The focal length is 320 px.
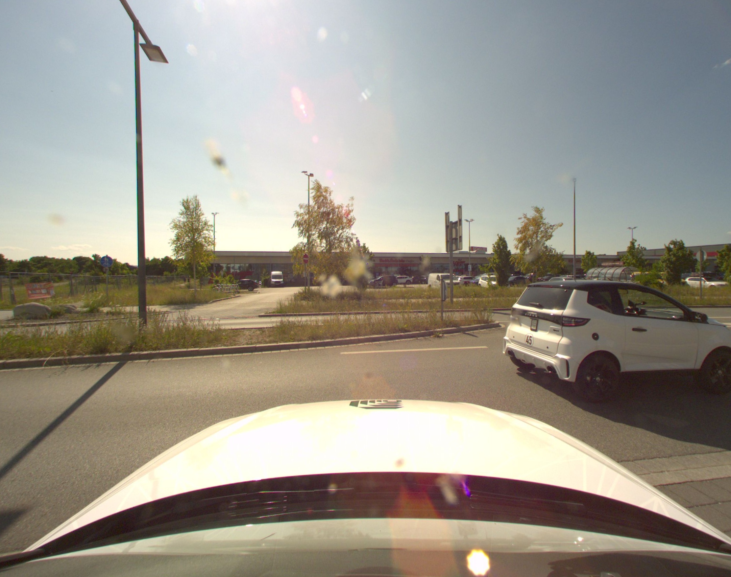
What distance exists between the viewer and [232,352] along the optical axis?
636 centimetres

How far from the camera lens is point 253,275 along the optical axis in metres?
63.4

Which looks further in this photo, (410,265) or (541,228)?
(410,265)

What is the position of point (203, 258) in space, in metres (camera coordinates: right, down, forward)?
(-10.67, -2.00, 21.19)

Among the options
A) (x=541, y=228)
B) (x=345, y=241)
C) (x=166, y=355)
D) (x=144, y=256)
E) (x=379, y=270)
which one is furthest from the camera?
(x=379, y=270)

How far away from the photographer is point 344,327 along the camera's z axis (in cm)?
776

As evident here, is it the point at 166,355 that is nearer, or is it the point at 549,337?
the point at 549,337

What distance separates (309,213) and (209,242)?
6821 mm

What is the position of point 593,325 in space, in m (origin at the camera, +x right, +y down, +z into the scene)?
(2.81, 0.45, 3.88)

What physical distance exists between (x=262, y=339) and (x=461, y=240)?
10.6 m

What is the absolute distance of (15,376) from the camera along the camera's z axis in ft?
16.6

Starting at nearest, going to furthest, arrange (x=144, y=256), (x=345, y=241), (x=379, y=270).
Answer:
(x=144, y=256) → (x=345, y=241) → (x=379, y=270)

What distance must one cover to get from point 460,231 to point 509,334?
11240 mm

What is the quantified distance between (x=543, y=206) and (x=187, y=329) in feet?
75.9

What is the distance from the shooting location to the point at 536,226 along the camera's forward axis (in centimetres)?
2204

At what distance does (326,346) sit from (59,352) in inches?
192

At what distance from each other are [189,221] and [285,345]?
58.6ft

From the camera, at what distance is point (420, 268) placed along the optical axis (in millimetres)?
65835

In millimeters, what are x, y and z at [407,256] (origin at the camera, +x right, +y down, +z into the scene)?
(9049, -6651, 66897)

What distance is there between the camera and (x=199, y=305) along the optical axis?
16959 millimetres

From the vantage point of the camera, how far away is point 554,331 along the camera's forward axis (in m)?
3.82

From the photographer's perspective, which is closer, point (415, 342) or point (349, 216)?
point (415, 342)

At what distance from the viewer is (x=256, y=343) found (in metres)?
6.76
